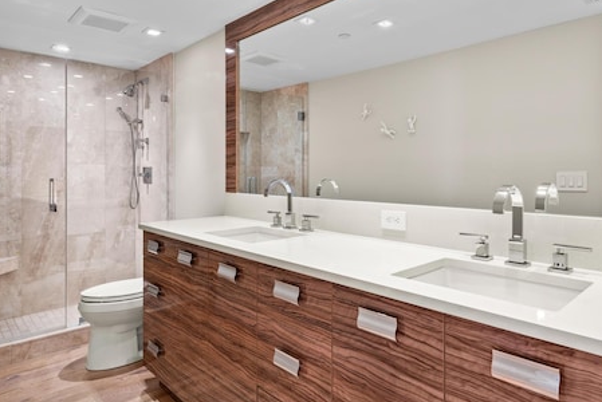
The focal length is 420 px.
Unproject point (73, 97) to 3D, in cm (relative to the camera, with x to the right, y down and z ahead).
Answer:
(-199, -92, 373)

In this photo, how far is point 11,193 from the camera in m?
3.53

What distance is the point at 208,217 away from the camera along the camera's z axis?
9.71ft

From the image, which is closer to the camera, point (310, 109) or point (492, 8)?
point (492, 8)

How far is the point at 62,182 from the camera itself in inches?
147

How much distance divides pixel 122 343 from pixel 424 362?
2.34 meters

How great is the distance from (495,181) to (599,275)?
18.1 inches

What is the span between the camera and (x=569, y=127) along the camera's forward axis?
4.34 ft

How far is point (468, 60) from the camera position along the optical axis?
5.24ft

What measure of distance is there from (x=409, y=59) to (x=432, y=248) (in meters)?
0.84

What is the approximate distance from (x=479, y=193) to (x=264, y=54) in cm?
163

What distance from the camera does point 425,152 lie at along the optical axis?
1.77 m

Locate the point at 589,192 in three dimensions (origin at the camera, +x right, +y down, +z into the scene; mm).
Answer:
(931, -29, 1302)

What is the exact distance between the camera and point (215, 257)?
185 cm

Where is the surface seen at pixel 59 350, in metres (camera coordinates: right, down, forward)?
(-1.73, 1.07, 3.13)

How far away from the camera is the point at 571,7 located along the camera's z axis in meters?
1.30

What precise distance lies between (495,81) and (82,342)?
3.27 m

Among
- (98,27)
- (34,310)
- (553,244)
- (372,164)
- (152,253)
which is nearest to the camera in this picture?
(553,244)

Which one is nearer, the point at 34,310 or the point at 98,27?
the point at 98,27

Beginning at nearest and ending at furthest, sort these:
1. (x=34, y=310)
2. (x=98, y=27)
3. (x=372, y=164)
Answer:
(x=372, y=164), (x=98, y=27), (x=34, y=310)

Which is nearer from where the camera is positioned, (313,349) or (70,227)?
(313,349)

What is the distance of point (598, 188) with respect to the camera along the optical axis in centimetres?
128

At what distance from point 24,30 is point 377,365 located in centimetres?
326
